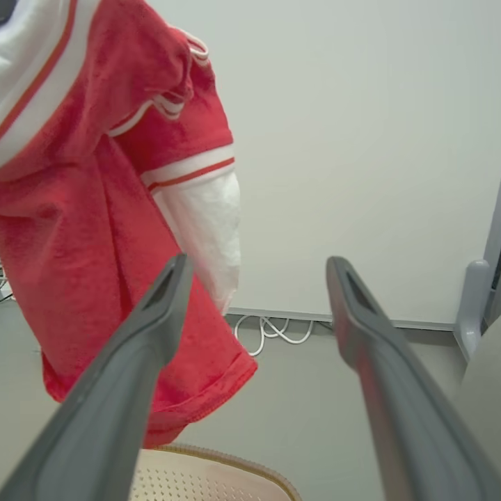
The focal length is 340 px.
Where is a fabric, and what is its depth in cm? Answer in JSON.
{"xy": [6, 112], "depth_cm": 13.2}
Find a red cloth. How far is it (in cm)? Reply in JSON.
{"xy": [87, 245], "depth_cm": 16.1}
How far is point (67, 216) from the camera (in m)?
0.155
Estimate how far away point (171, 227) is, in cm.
17.9
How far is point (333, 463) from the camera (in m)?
0.581
